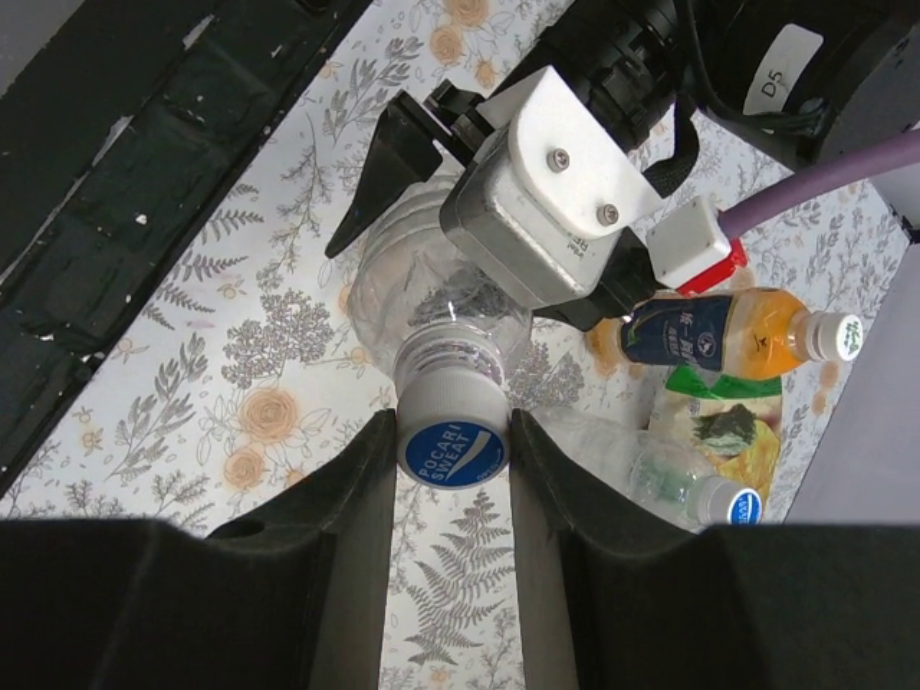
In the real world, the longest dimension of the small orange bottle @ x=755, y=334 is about 0.162 metres.
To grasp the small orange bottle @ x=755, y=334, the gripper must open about 0.059 metres.
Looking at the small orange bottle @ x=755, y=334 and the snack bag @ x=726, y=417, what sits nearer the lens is the small orange bottle.
